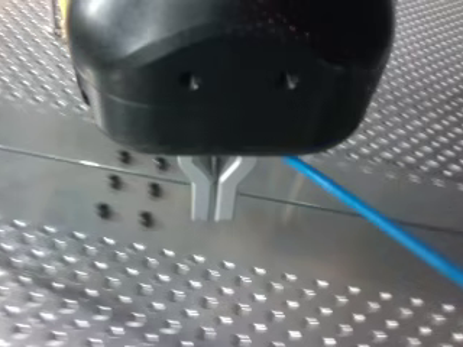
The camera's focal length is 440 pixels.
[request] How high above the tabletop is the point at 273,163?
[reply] 0.000 meters.
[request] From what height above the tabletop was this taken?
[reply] 0.237 meters.
